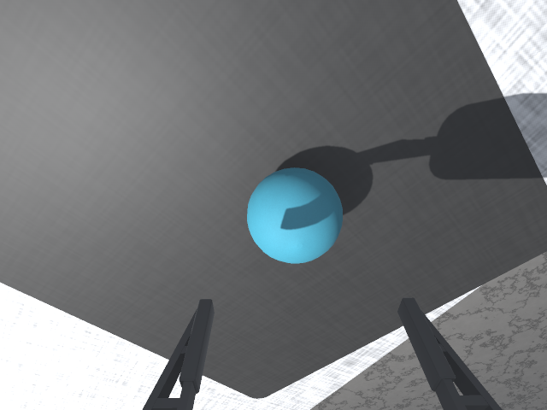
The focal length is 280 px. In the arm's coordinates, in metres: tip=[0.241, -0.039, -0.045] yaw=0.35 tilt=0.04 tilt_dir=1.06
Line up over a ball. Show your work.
Ball: pixel (295, 215)
Going straight down, the gripper lands at: (295, 234)
Error right in the picture ≈ 0.000 m
Error up in the picture ≈ 0.009 m
Picture right, in the arm's axes = (cos(yaw), sin(yaw)) = (cos(0.35), sin(0.35)) = (0.939, 0.343)
Picture up, in the arm's axes = (-sin(yaw), cos(yaw)) = (-0.343, 0.939)
Move = error right × picture right + error up × picture up = 0.000 × (0.939, 0.343) + 0.009 × (-0.343, 0.939) = (-0.003, 0.008) m
Goal = tip + move = (0.241, -0.039) + (-0.003, 0.008) = (0.238, -0.031) m
Length of the move = √((-0.003)² + 0.008²) = 0.009 m
Lined up before moving (within 0.02 m)? 0.009 < 0.02, so yes
